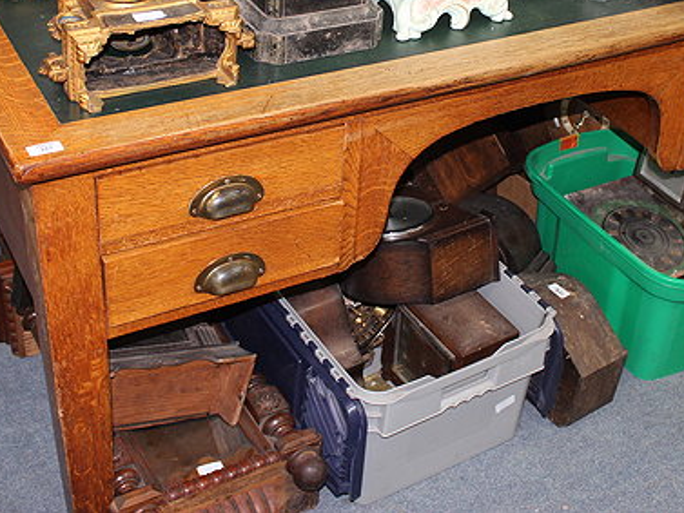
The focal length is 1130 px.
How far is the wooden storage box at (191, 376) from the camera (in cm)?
225.8
